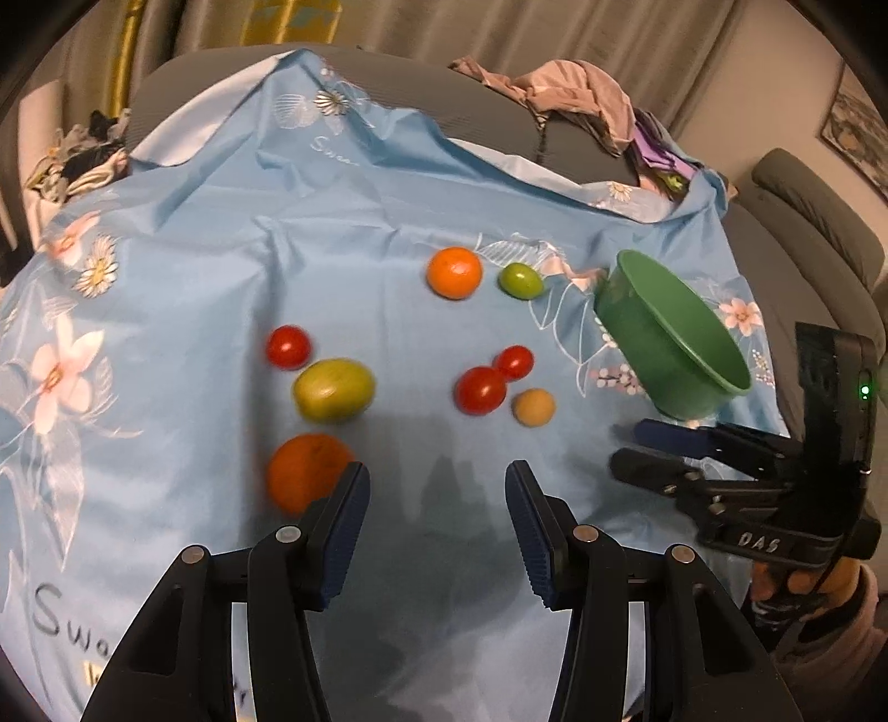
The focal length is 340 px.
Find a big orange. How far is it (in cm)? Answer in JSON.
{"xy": [303, 472], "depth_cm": 13.1}
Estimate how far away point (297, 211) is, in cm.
26.3
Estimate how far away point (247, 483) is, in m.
0.125
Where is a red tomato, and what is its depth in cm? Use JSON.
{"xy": [287, 347], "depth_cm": 18.4}
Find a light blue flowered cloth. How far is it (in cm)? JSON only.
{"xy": [222, 267], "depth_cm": 18.9}
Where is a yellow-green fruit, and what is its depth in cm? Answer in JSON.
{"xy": [333, 389], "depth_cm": 16.7}
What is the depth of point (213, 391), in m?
0.152
